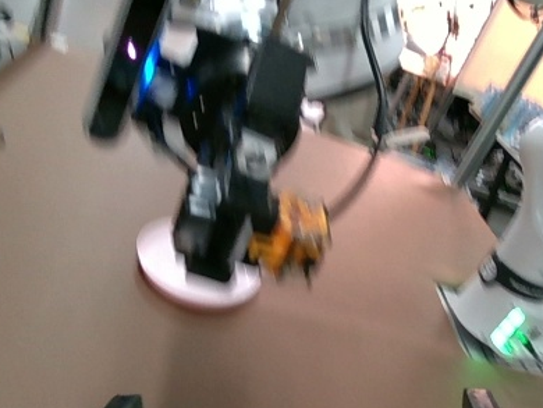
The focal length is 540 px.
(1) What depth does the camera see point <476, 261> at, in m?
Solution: 1.26 m
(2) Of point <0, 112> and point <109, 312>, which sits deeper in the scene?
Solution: point <0, 112>
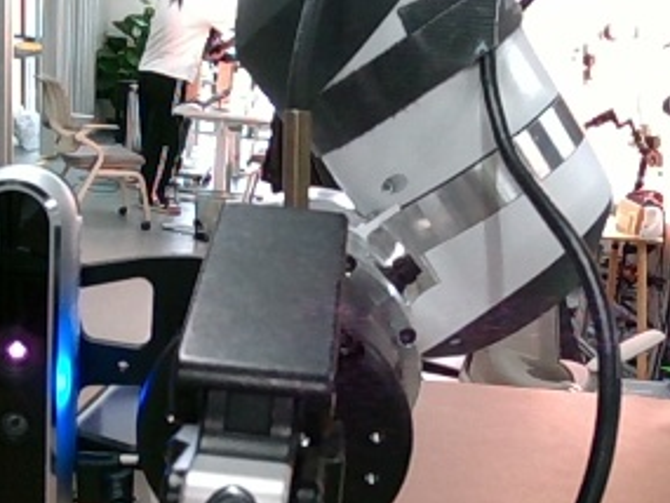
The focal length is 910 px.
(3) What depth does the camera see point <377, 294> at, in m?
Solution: 0.31 m
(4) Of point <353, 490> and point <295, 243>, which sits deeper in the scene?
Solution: point <353, 490>
